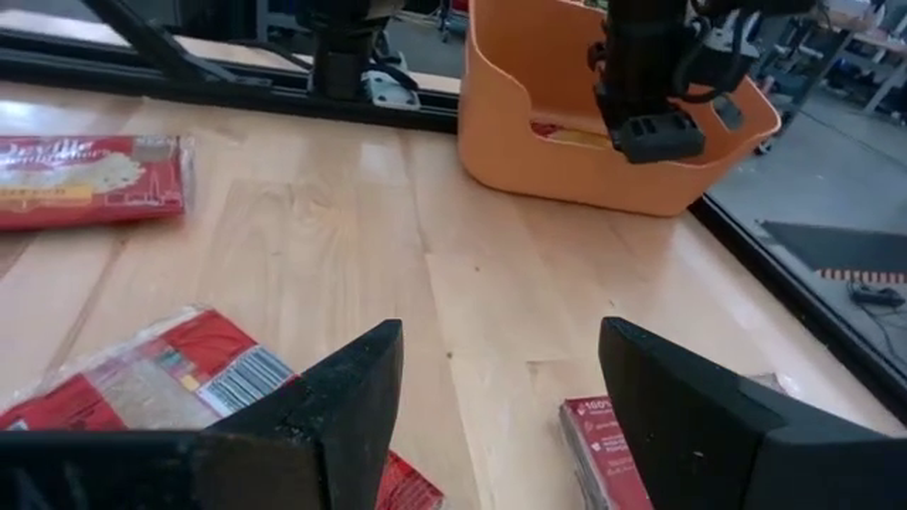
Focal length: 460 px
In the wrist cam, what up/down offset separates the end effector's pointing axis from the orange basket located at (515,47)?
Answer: 92 mm up
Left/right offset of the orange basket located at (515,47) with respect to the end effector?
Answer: 49 mm right
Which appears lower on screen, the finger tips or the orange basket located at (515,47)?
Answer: the finger tips
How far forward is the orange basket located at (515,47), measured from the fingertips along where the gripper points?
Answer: 421 mm
